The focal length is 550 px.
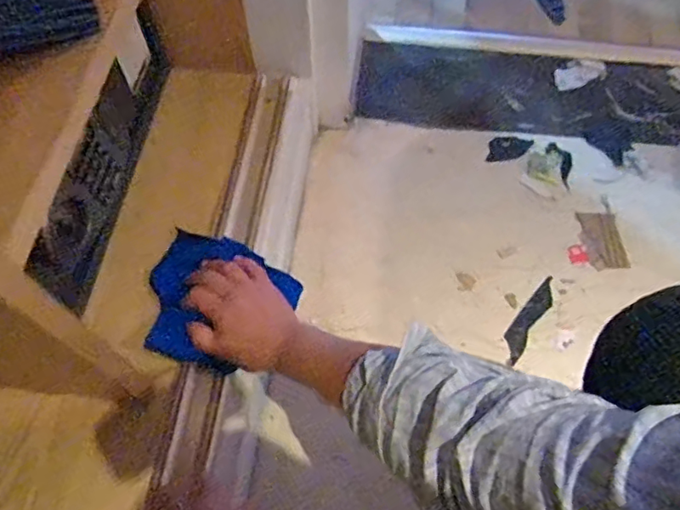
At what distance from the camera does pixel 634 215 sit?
811 mm

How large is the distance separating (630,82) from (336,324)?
0.659 metres

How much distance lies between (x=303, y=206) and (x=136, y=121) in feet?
0.842

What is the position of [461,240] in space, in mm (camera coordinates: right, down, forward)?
(180, -21, 806)

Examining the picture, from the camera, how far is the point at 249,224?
66.5cm

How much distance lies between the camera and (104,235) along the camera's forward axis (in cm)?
61.4

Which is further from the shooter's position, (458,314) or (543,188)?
(543,188)

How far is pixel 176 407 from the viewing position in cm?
55.9

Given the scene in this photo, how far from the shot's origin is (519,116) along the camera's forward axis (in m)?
0.913

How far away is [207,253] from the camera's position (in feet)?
2.053

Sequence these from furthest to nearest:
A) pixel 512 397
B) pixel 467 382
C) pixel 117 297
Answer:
pixel 117 297, pixel 467 382, pixel 512 397

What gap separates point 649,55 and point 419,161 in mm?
464

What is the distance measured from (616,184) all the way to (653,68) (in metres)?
0.260

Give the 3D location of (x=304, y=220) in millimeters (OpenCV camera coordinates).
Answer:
(-52, -51, 810)

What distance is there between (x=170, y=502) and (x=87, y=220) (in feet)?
0.972

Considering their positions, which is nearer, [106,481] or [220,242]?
[106,481]

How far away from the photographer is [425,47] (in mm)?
968

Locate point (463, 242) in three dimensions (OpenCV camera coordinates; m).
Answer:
(0.183, -0.018, 0.805)

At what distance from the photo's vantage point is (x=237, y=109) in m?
0.782

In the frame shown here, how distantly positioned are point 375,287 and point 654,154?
504 millimetres

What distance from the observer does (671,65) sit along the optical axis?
0.934 meters

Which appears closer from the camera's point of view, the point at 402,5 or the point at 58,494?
the point at 58,494

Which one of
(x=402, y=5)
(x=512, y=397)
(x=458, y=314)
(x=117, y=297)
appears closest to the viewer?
(x=512, y=397)
